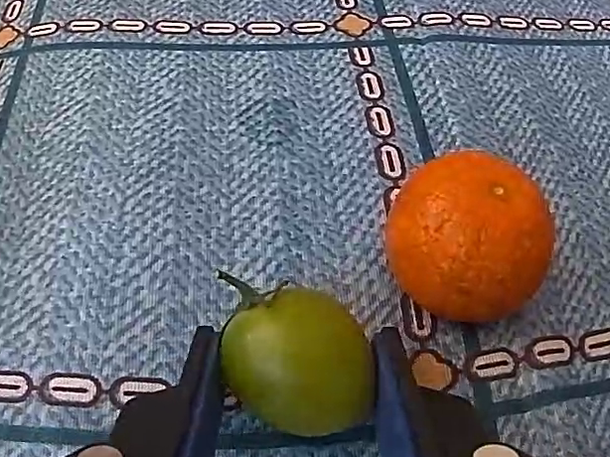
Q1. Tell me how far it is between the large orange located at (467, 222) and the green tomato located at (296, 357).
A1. 4.6 cm

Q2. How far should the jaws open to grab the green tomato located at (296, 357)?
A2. 2.8 cm

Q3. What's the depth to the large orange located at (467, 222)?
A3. 12.3 cm

